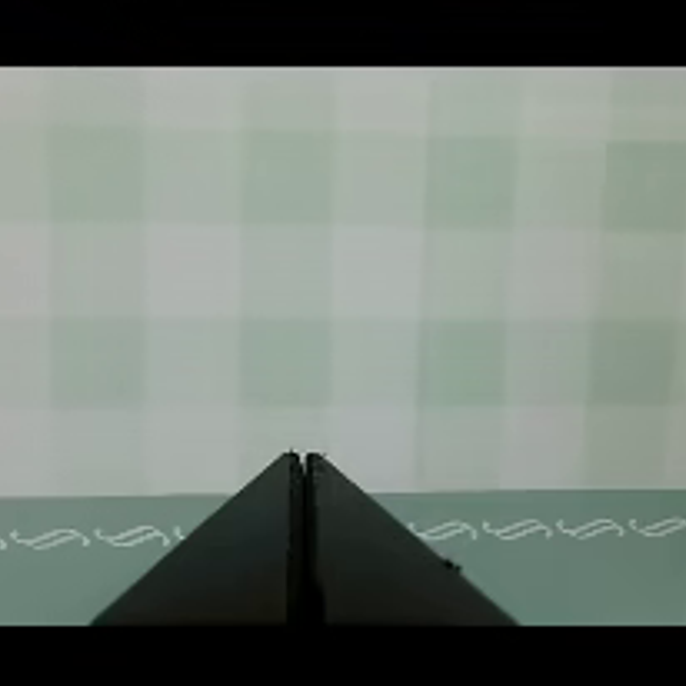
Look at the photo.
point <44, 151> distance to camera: 32 cm
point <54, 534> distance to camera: 34 cm
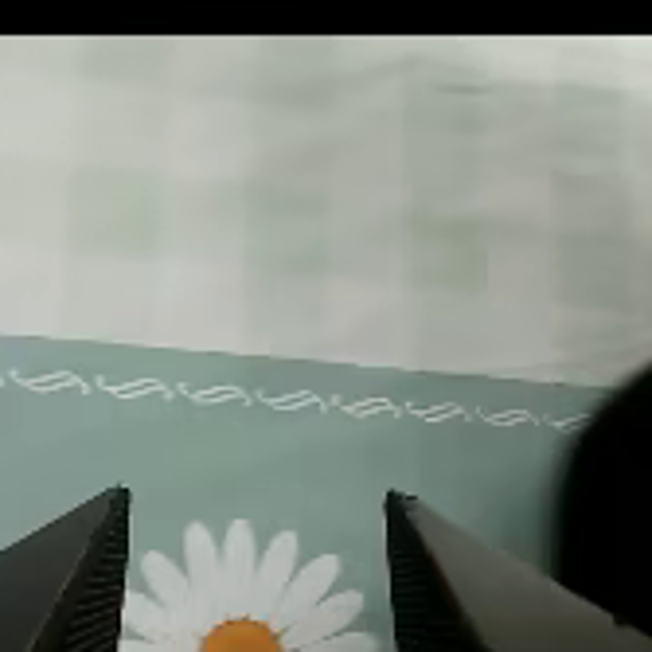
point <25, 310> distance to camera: 38 cm
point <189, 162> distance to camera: 42 cm
